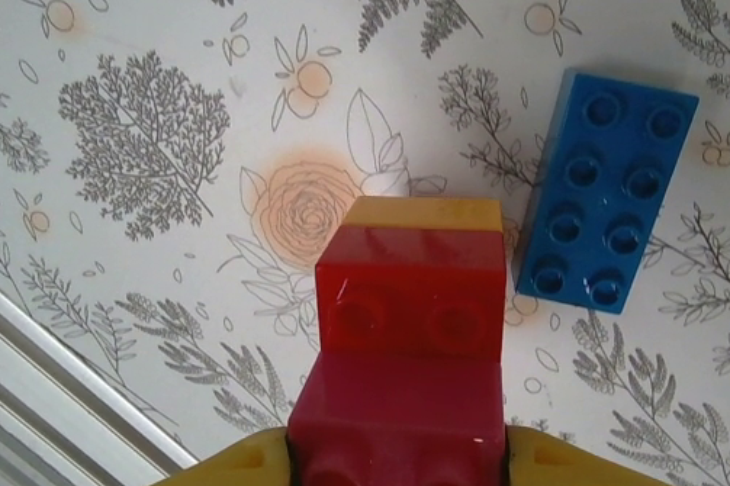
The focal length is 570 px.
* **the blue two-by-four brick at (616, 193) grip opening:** 3.4 cm.
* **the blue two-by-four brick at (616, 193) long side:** 6.4 cm.
